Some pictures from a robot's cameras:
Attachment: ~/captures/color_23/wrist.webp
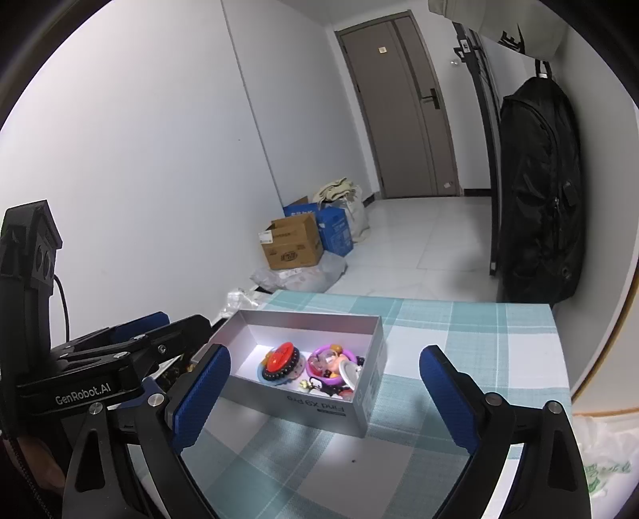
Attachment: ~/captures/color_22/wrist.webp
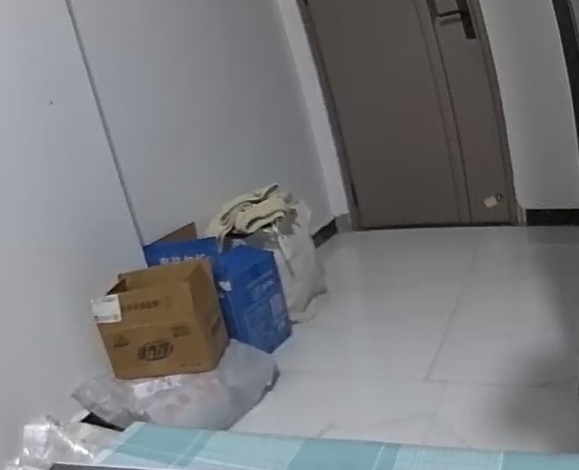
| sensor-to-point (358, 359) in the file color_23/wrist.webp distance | 25.0 centimeters |
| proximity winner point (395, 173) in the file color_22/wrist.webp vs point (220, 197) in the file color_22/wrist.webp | point (220, 197) in the file color_22/wrist.webp |
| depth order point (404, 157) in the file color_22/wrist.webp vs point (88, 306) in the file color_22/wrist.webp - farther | point (404, 157) in the file color_22/wrist.webp |
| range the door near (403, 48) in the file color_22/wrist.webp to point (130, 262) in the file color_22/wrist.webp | 169.3 centimeters |
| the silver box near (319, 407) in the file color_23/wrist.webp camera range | 16.7 centimeters |
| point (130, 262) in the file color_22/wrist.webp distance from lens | 139.7 centimeters |
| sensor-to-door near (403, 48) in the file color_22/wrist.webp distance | 237.0 centimeters |
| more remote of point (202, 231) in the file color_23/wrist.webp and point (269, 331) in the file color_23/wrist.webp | point (202, 231) in the file color_23/wrist.webp |
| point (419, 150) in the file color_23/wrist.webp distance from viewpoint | 205.7 centimeters |
